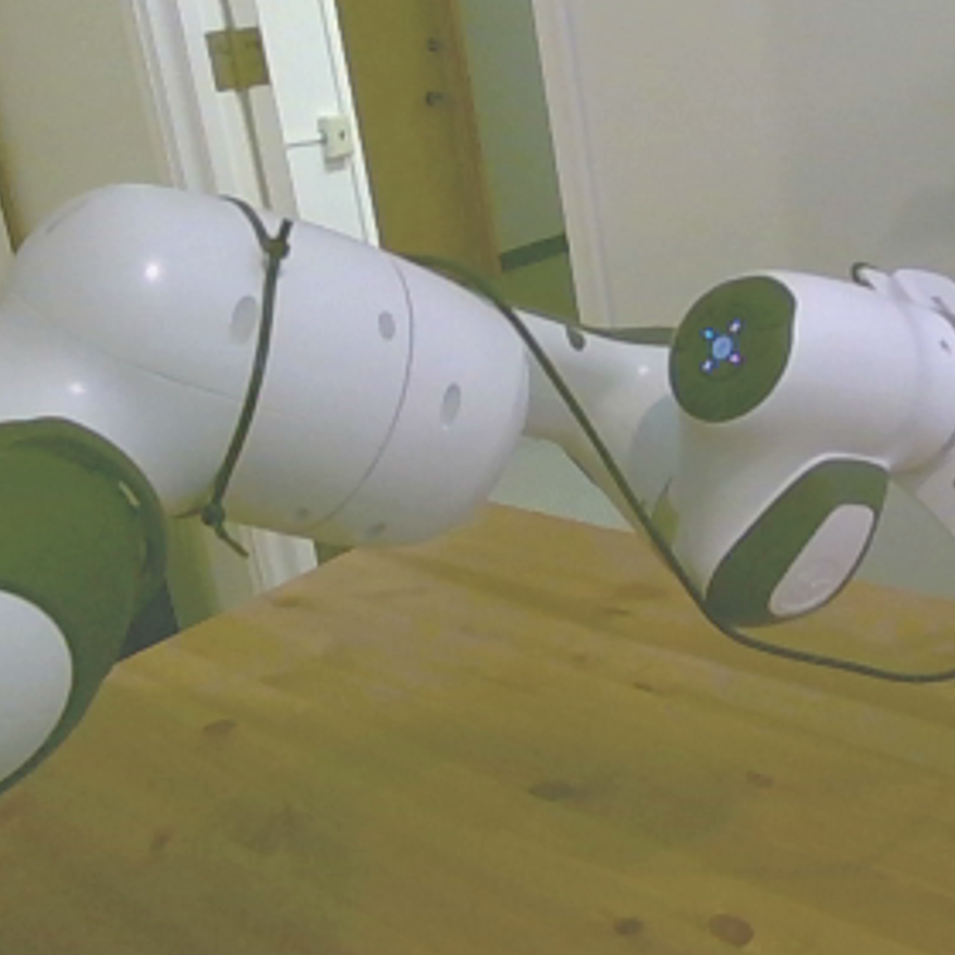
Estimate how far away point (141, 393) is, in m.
0.393
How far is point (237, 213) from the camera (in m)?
0.433
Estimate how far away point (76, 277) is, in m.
0.393
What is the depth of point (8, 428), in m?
0.354
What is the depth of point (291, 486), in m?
0.431
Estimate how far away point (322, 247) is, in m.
0.445
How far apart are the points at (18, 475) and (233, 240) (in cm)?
10.4
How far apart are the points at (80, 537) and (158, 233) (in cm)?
9.9
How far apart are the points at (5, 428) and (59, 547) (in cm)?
3.7
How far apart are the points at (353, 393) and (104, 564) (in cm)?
9.7
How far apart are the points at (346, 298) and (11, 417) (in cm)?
10.9
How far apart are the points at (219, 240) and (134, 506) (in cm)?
8.7
